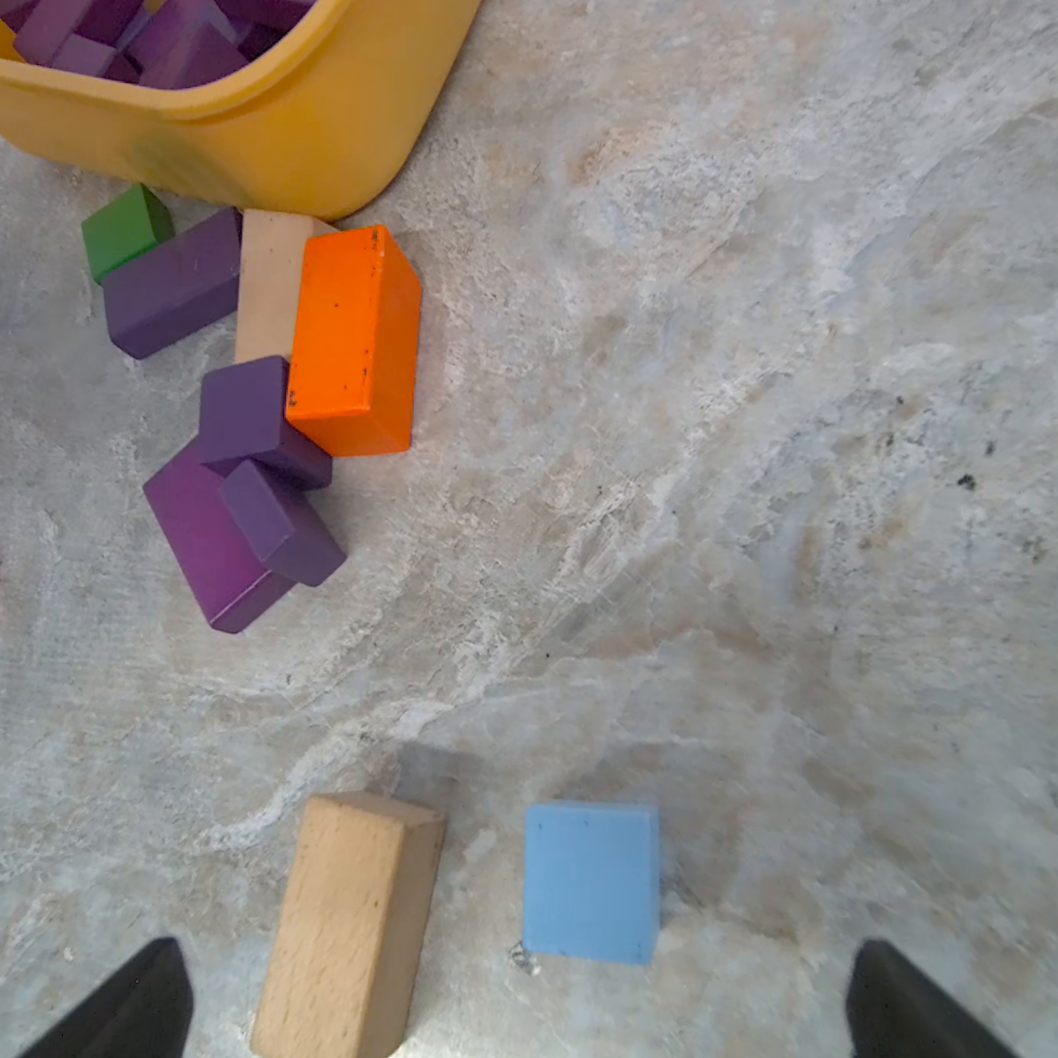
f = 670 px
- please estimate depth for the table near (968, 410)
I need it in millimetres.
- 203 millimetres.
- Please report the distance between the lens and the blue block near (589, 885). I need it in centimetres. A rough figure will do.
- 18 centimetres.
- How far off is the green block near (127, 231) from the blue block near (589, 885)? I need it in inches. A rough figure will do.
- 12 inches.
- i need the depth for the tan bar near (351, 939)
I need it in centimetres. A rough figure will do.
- 19 centimetres.
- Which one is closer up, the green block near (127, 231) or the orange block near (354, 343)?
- The orange block.
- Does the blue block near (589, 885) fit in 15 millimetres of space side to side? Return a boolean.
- False
